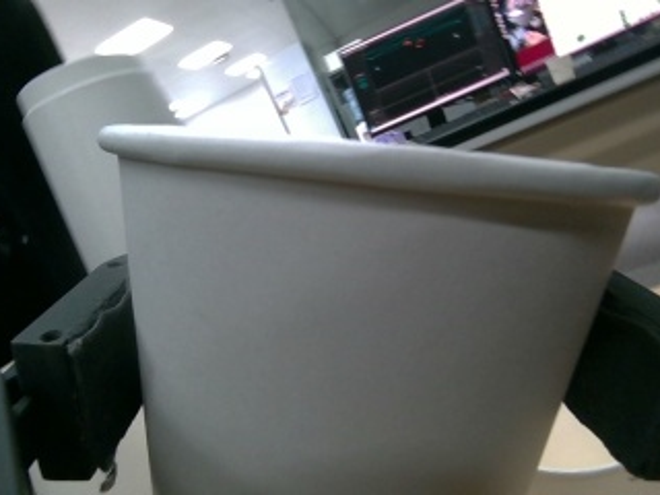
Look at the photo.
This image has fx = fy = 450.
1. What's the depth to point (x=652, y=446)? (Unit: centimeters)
Point (x=652, y=446) sits about 7 centimeters away.
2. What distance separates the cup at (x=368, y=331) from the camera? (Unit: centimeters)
I'd say 5 centimeters.
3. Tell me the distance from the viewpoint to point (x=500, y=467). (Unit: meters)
I'd estimate 0.07 meters.
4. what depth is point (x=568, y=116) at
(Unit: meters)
It's roughly 1.47 meters from the lens.
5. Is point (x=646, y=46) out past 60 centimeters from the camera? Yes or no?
yes
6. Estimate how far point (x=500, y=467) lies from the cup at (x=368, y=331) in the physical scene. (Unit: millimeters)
That's roughly 33 millimeters.
